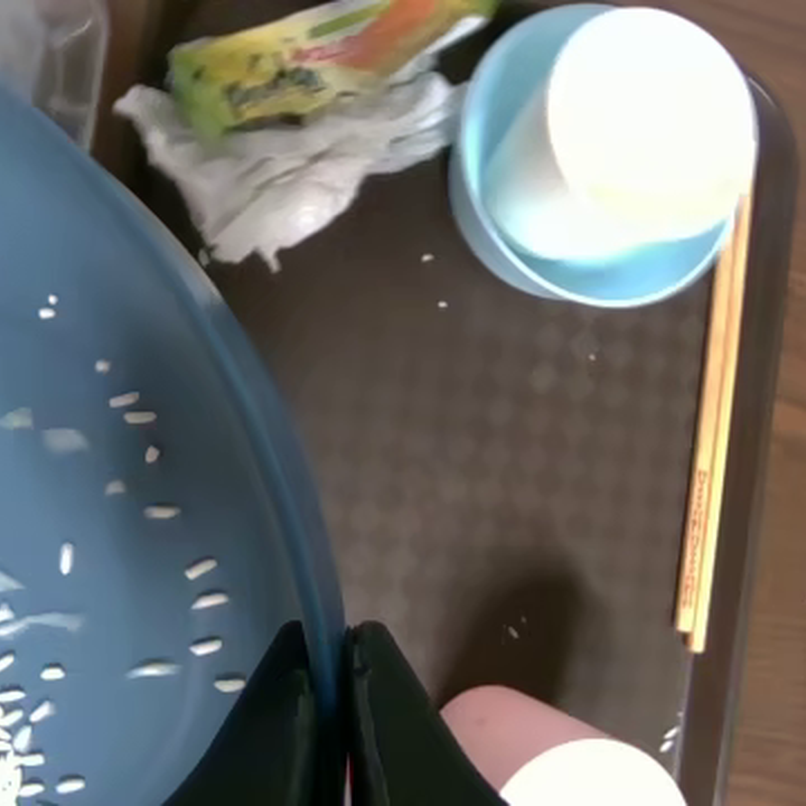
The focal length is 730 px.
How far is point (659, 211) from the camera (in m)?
0.244
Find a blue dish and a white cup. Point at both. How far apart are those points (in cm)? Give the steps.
Blue dish: at (643, 276), depth ≈ 28.7 cm
White cup: at (623, 157), depth ≈ 24.5 cm
Gap across the image ≈ 4.1 cm
Depth gap = 28.7 − 24.5 = 4.2 cm
Distance = √(gap across the image² + depth gap²) = √(4.1² + 4.2²) = 5.9 cm
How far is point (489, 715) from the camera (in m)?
0.272
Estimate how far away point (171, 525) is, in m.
0.127
